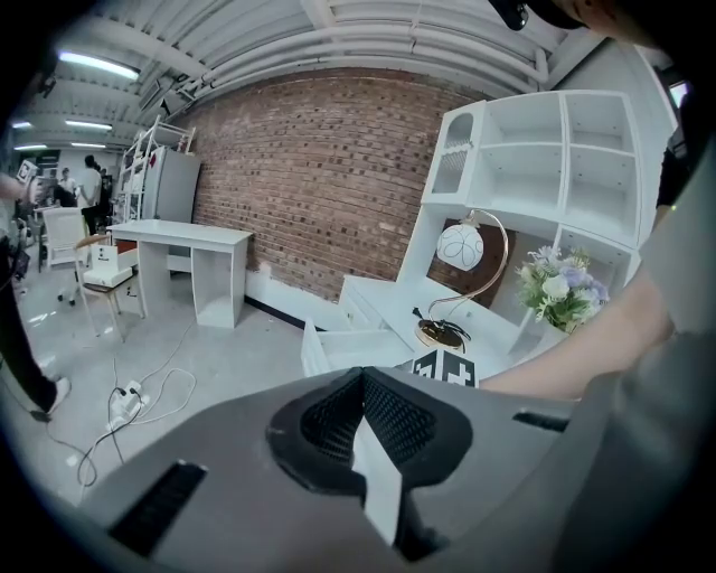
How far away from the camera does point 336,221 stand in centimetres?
129.7

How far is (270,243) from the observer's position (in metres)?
1.468

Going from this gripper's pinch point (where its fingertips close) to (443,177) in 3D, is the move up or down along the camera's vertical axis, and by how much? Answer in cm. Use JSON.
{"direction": "up", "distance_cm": 64.0}

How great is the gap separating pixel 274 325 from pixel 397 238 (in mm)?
1345

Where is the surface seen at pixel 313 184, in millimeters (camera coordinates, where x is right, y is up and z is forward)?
(-380, 835, 1259)

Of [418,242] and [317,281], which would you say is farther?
[317,281]

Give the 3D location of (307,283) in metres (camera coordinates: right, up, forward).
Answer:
(-0.472, 0.008, 1.481)

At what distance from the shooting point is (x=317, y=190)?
1.268m

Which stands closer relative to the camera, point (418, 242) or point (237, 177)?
point (418, 242)

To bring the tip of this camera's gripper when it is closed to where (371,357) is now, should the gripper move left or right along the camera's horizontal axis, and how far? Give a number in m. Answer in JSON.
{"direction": "right", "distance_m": 0.033}

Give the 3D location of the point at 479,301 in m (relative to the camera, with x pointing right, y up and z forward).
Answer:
(0.969, -0.138, 1.203)

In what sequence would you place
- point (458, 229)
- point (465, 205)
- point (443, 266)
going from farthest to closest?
point (443, 266) > point (465, 205) > point (458, 229)

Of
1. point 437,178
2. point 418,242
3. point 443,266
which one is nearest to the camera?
point 437,178

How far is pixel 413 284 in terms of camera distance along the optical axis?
110.4 cm

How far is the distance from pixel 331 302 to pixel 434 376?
135.9 centimetres

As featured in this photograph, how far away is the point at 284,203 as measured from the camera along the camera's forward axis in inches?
53.01

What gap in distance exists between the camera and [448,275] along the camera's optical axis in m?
1.214

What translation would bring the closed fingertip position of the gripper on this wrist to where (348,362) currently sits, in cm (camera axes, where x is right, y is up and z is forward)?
(-4.2, -18.3, 37.8)

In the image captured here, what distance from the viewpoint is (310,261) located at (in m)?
1.424

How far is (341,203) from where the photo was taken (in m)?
1.256

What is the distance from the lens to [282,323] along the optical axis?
61.04 inches

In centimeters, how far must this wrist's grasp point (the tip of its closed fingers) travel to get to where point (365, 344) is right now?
45.0

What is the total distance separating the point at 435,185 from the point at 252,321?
1798mm

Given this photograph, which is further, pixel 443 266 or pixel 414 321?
pixel 443 266

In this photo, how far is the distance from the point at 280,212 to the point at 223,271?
2.704 feet

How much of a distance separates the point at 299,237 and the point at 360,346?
3.872 ft

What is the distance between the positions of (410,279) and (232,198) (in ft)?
6.413
